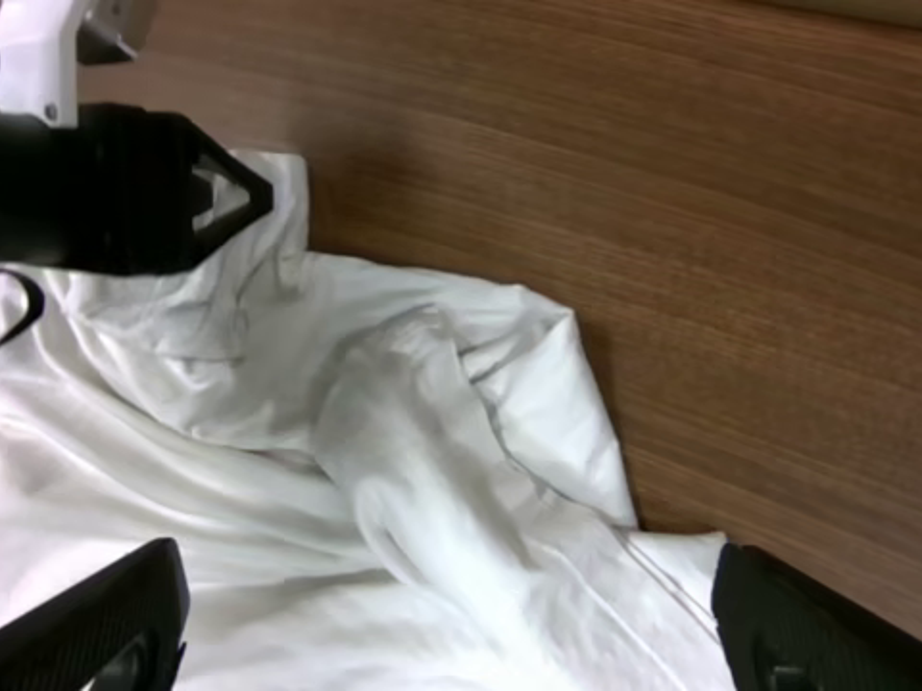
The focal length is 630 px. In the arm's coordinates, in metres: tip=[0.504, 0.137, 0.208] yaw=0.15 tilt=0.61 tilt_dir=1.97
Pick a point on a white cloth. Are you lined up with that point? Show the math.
White cloth: pixel (321, 413)
Where the gripper would land if lowered straight down: (537, 485)
Error right in the image ~ -0.113 m
Error up in the image ~ 0.035 m
Image right, in the arm's axes = (cos(yaw), sin(yaw)) = (cos(0.15), sin(0.15)) = (0.989, 0.149)
Image up, in the arm's axes = (-sin(yaw), cos(yaw)) = (-0.149, 0.989)
Move = error right * image right + error up * image up = -0.113 * (0.989, 0.149) + 0.035 * (-0.149, 0.989) = (-0.117, 0.018) m
Target = tip + move = (0.504, 0.137) + (-0.117, 0.018) = (0.387, 0.155) m
Length of the move = sqrt((-0.117)**2 + 0.018**2) = 0.118 m
Lined up (within 0.02 m)? 0.118 >= 0.02, so no
